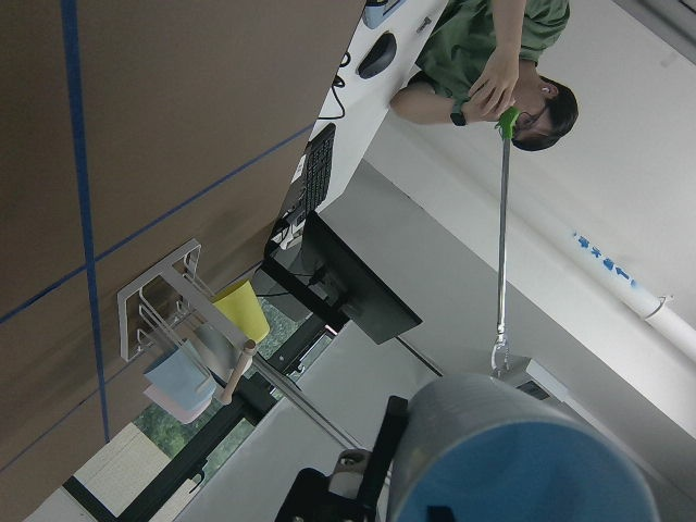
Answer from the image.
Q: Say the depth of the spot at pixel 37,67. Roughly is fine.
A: 314 mm
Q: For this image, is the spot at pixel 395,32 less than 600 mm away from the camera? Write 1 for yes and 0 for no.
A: 0
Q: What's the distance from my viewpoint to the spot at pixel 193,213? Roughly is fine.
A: 656 mm
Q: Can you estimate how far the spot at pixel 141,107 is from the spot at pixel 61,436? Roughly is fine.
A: 682 mm
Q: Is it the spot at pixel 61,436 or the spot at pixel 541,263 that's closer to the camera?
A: The spot at pixel 61,436
